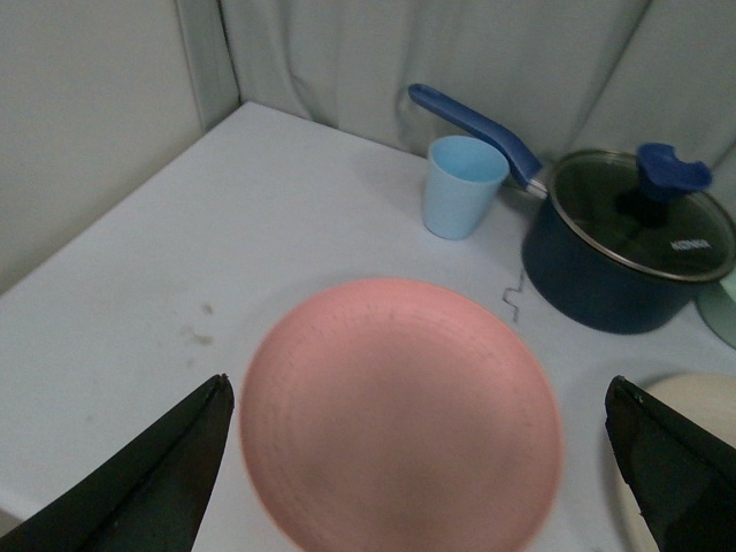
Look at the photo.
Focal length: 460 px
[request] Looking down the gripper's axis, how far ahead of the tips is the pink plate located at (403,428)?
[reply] 16.4 cm
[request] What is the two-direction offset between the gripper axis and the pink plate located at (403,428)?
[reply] 1.7 cm to the right and 19.6 cm down
